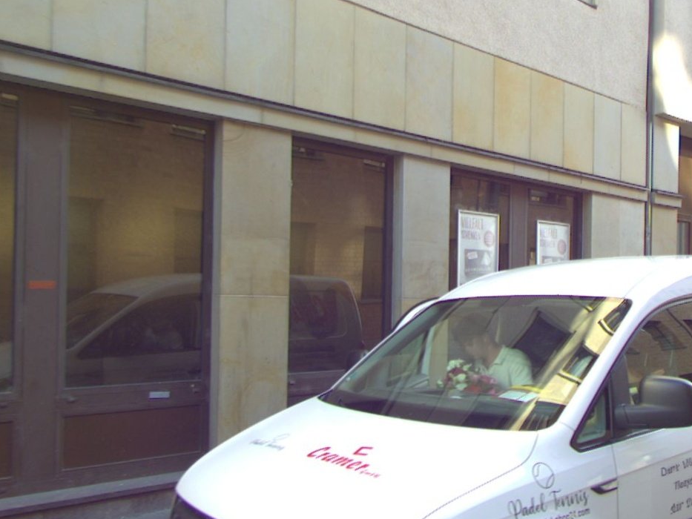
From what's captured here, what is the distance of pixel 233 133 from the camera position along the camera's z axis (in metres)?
5.68

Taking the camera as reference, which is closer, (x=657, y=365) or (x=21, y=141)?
(x=657, y=365)

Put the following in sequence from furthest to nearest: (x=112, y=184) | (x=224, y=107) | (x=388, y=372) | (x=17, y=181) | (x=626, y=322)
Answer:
(x=224, y=107)
(x=112, y=184)
(x=17, y=181)
(x=388, y=372)
(x=626, y=322)

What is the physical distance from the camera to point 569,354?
3.66m

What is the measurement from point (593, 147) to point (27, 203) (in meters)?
6.19

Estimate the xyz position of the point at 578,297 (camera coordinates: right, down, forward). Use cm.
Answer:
(110, 17, 337)

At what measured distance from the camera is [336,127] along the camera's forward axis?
627 centimetres

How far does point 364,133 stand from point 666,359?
363cm

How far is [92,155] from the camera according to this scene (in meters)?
5.22

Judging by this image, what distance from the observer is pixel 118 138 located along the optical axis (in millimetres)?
5320

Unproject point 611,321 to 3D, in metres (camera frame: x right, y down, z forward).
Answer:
(1.16, 0.26, 3.10)

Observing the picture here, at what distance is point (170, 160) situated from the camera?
5543mm

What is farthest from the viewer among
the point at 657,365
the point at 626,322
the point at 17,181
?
the point at 17,181

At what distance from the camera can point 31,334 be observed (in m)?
4.94

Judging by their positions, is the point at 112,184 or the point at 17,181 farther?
the point at 112,184

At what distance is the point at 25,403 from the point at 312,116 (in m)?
2.95

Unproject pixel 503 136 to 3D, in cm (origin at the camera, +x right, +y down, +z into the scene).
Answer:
(165, -122, 757)

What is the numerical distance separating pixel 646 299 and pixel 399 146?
3.84 m

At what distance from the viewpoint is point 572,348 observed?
11.7ft

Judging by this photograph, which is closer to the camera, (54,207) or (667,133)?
(54,207)

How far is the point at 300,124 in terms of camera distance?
19.9 feet

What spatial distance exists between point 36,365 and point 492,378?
294 cm

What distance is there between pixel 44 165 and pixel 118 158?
0.48 metres
